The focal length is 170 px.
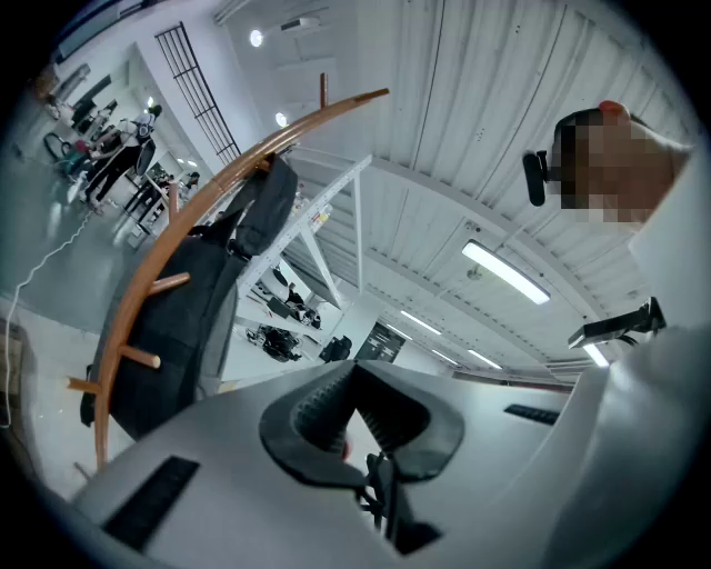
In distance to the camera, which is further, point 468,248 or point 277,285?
point 468,248

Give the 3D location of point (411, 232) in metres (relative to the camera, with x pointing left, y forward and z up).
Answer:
(-0.855, 2.453, 0.774)

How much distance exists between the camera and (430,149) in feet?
4.17

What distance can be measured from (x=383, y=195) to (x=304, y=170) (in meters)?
1.44

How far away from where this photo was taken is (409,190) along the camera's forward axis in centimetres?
185.0

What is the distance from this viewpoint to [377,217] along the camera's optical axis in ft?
8.62

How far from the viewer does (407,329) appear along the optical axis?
199.57 inches

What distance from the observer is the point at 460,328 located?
12.933ft

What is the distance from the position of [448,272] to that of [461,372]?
4.48 m

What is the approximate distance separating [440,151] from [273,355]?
248.0cm

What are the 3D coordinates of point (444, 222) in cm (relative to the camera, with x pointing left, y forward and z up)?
(-112.8, 191.6, 76.5)

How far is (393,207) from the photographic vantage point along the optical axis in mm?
2232

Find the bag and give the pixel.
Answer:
(194,323)

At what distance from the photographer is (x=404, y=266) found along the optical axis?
3369 mm

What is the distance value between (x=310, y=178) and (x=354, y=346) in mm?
4903

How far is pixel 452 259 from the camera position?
235.1 centimetres

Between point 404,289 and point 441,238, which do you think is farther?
point 404,289

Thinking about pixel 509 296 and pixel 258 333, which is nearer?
pixel 258 333
